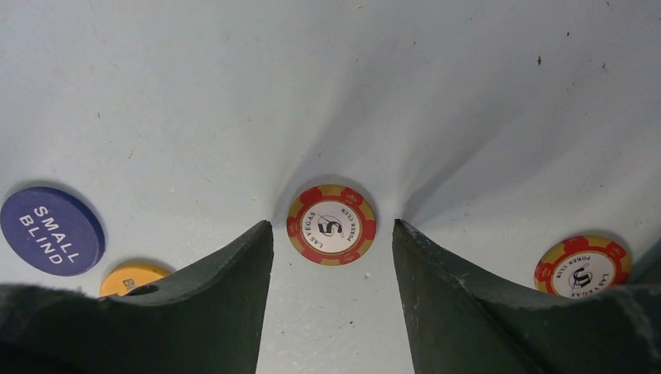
For my lab report, what is the width of the chip at (331, 220) in cm? Reply in plain English.
=> Something like 4.0 cm.
Give the depth of the chip at (331, 220) relative to the camera. (Unit: cm) Reply in plain English.
=> It's roughly 15.1 cm from the lens.
